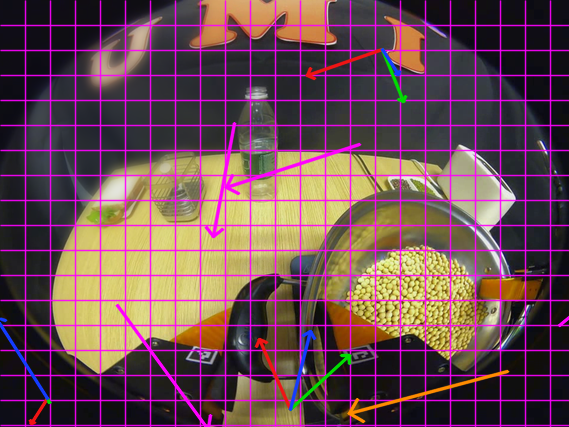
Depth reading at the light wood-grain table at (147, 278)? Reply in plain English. That's 7.9 inches.
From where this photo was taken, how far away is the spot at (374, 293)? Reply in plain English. Estimated at 6.4 inches.
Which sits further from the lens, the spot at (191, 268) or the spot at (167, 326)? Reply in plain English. The more distant is the spot at (191, 268).
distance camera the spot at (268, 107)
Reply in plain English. That's 8.5 inches.
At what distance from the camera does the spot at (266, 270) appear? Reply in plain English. Depth: 9.0 inches.
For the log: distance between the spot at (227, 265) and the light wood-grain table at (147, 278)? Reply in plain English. ~4.9 inches
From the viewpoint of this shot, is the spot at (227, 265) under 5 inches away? No
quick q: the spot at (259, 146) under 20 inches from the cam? Yes
